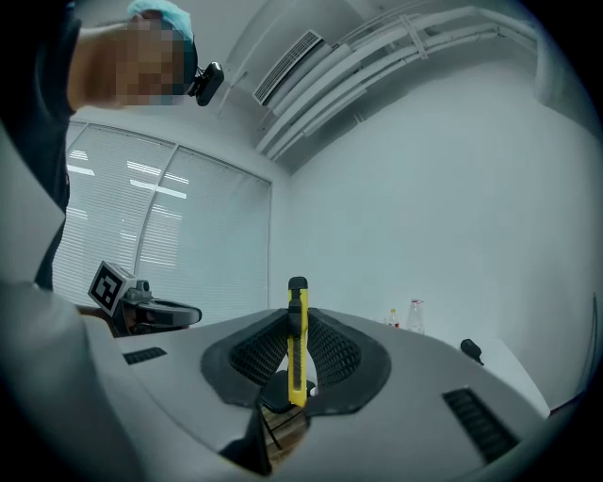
[request] Would the spot at (295, 235) be farther from the viewpoint than the spot at (334, 200)? Write 1 for yes and 0 for no.
[reply] 1
[request] Would the spot at (254, 286) be farther from the viewpoint than the spot at (308, 148)? Write 1 for yes and 0 for no.
[reply] 0
[request] the spot at (256, 200) further than 1 m from cam
Write 1 for yes and 0 for no.
[reply] 1
[request] Give me the depth of the spot at (312, 162). Measure in m.
[reply] 1.58
